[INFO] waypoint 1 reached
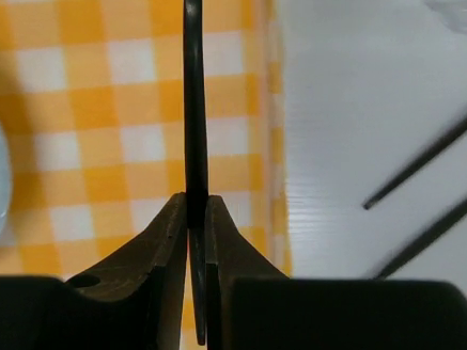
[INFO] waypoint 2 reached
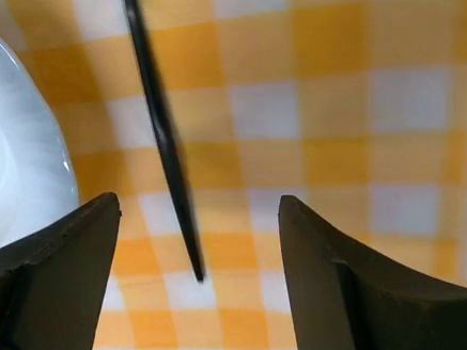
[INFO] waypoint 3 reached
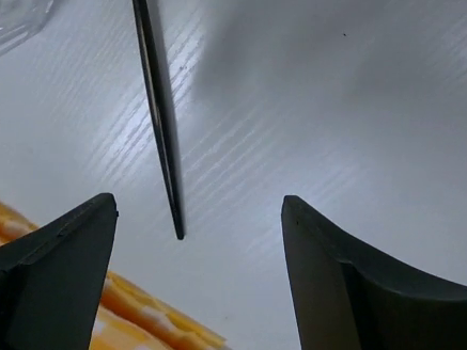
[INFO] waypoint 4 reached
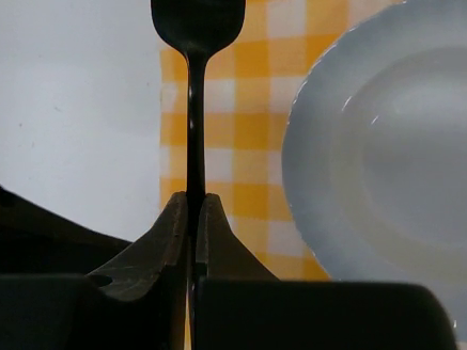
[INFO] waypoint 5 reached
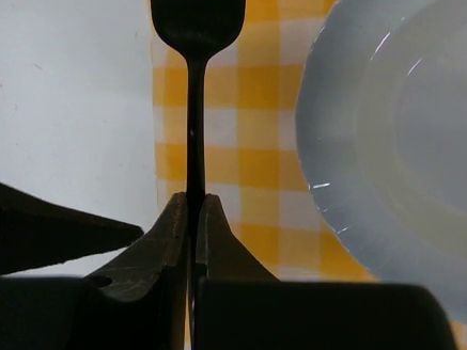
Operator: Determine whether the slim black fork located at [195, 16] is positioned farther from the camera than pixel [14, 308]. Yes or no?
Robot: Yes.
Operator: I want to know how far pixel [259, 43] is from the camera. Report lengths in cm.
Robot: About 24.1cm.
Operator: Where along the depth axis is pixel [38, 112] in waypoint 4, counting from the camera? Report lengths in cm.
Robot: About 41.4cm.
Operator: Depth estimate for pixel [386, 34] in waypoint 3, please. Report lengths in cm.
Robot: About 16.5cm.
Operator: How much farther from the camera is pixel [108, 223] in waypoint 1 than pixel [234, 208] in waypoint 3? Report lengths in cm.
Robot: 5.8cm.
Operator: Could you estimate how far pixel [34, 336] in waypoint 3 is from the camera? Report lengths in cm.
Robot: About 8.3cm.
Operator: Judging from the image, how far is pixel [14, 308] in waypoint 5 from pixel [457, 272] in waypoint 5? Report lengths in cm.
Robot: About 21.5cm.
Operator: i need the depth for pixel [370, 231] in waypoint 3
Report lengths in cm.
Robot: About 21.3cm.
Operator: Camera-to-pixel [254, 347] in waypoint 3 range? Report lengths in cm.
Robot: About 27.0cm.
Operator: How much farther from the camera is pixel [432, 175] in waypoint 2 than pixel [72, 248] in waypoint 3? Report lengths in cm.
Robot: 6.7cm.
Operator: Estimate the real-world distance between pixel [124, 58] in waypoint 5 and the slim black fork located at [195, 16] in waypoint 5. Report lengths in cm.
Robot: About 20.1cm.
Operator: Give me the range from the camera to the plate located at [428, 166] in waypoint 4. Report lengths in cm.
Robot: About 24.5cm.
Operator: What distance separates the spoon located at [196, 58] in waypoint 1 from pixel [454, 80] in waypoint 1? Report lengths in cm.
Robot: About 21.7cm.
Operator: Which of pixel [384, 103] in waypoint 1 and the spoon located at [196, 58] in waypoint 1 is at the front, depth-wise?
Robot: The spoon located at [196, 58] in waypoint 1.
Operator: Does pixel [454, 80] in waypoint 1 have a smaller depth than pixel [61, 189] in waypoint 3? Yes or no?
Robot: No.
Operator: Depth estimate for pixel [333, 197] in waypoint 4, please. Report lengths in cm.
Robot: About 25.6cm.
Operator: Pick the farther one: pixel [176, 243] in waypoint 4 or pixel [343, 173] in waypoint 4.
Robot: Pixel [343, 173] in waypoint 4.
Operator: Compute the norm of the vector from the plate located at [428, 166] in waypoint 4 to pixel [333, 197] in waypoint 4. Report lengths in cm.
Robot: About 5.7cm.
